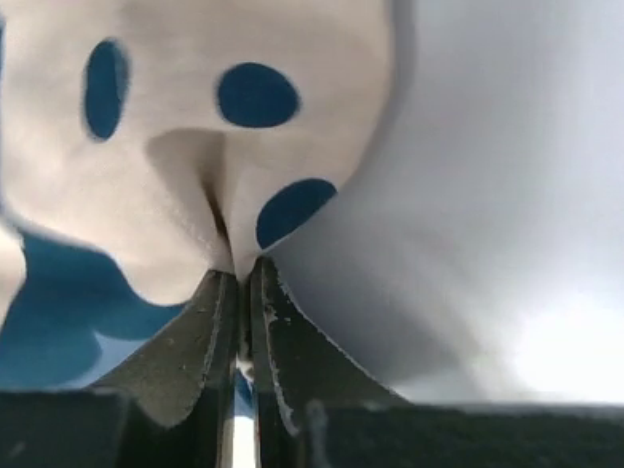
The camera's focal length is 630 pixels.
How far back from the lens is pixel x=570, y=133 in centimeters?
10.9 centimetres.
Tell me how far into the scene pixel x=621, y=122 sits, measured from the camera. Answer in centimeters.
10.4 centimetres.
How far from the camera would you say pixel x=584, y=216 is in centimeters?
11.8 centimetres.
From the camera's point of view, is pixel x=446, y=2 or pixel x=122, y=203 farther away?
Pixel x=122, y=203.
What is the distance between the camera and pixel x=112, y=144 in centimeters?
12.8 centimetres.
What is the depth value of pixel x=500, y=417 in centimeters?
3.5 centimetres.
